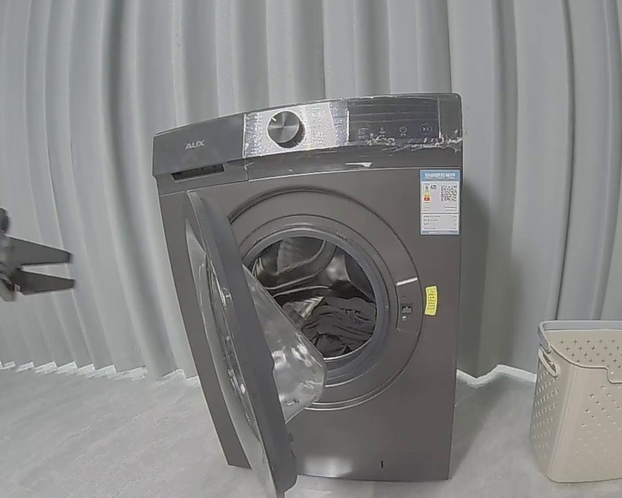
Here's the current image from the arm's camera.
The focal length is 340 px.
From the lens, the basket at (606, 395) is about 48.8 centimetres away.
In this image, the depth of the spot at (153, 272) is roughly 140.1 centimetres.
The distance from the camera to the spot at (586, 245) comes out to 94.8 centimetres.
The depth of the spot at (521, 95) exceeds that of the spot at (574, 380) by 43.7 centimetres.
